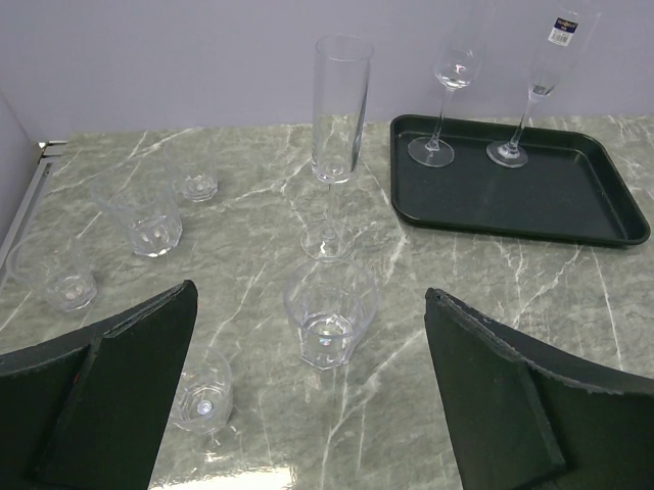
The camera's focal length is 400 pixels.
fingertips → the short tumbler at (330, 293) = 31.2 centimeters
